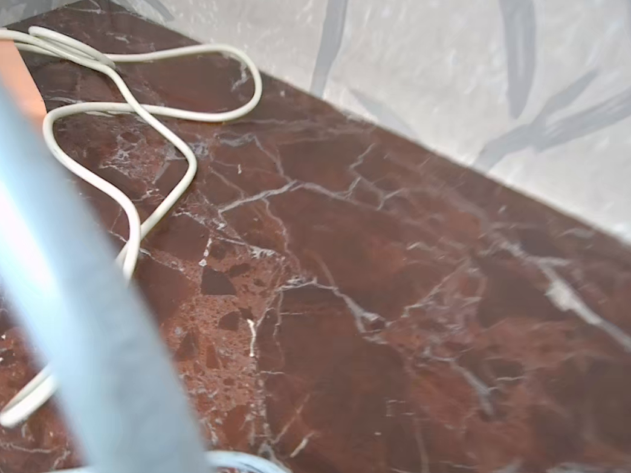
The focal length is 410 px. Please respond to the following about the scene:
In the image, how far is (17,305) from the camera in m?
0.24

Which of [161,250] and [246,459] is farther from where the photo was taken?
[161,250]

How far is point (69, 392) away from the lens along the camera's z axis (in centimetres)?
20.4

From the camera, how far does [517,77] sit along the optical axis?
0.43 m

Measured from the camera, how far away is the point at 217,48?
20.71 inches

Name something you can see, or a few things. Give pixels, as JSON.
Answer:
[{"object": "nearby cord", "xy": [78, 289]}]

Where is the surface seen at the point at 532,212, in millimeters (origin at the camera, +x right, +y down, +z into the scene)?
(190, -17, 414)

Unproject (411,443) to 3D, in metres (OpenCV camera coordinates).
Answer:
(0.055, 0.115, 0.245)

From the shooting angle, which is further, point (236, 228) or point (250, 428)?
point (236, 228)

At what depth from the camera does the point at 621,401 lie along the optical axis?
298 millimetres

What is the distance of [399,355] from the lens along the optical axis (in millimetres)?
284

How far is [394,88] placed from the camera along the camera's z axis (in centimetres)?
48.2

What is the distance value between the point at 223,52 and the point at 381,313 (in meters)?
0.39

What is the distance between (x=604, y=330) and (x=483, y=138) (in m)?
0.21

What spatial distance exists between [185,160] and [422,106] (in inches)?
10.29

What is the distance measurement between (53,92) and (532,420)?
0.50m

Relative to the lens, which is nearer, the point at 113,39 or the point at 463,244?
the point at 463,244

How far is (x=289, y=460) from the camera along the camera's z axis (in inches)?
8.73
